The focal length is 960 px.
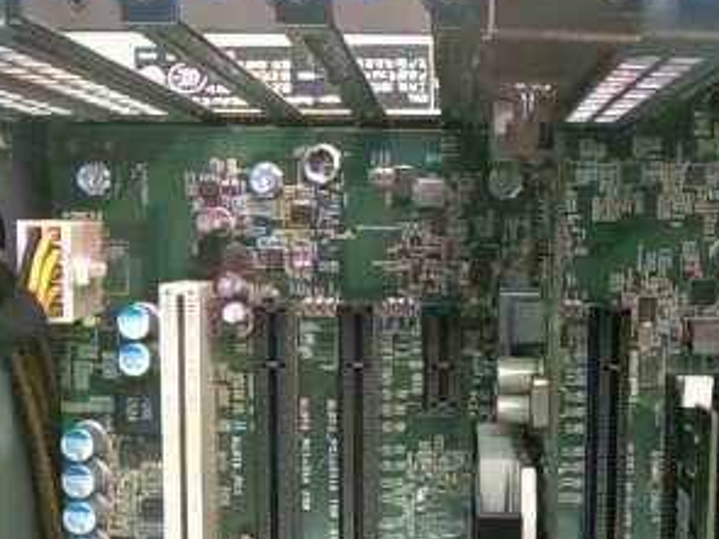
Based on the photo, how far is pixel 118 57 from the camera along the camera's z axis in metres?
0.162

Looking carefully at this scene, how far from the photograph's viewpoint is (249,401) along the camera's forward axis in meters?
0.241

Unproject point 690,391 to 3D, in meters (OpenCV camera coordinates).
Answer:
(0.076, 0.028, 0.212)

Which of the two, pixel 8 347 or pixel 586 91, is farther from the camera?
pixel 8 347

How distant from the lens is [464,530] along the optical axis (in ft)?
0.776

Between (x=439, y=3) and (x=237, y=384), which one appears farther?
(x=237, y=384)

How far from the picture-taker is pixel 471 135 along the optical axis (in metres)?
0.236

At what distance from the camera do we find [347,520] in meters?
0.240

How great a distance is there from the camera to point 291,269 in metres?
0.241

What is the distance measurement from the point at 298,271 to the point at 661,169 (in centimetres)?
9.3

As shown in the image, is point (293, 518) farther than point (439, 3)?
Yes

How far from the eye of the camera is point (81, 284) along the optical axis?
0.226 meters

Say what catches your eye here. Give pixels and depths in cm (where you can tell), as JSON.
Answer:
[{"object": "gpu", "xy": [515, 508]}, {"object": "motherboard", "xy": [381, 257], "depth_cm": 23.9}]

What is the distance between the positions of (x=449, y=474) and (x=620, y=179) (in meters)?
0.085

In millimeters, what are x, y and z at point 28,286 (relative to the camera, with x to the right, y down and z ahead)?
(-69, 4, 212)

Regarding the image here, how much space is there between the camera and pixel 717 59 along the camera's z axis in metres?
0.136

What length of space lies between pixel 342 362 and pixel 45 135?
0.091m

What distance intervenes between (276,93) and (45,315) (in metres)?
0.067
